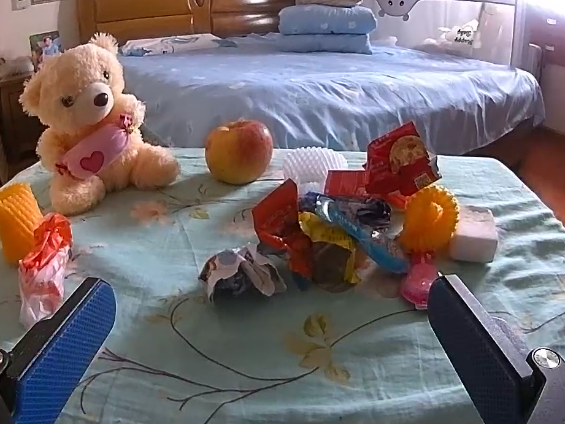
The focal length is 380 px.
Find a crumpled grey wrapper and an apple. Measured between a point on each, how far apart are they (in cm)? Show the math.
Crumpled grey wrapper: at (242, 274), depth: about 29.4 cm
Apple: at (240, 151), depth: about 49.0 cm
Difference in the image plane: about 10.8 cm
Depth difference = 49.0 - 29.4 = 19.6 cm
Distance = sqrt(difference in the image plane^2 + depth difference^2) = sqrt(10.8^2 + 19.6^2) = 22.4 cm
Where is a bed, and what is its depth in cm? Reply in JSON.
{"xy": [324, 87], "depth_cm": 82.1}
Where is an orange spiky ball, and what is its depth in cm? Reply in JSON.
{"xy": [432, 216], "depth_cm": 33.6}
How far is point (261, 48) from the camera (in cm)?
208.8
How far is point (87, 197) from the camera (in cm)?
43.7
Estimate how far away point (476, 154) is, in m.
1.21
